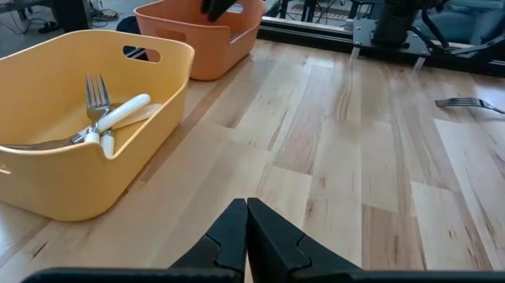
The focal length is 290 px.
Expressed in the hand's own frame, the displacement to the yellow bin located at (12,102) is 19.9 cm to the left, 1.9 cm up and 16.1 cm forward.
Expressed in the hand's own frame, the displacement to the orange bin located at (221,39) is 1.2 cm to the left, 7.8 cm up and 30.4 cm forward.
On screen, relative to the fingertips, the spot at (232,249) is lower.
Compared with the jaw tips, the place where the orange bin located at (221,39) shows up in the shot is higher.
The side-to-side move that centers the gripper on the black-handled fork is 32.1 cm to the right.
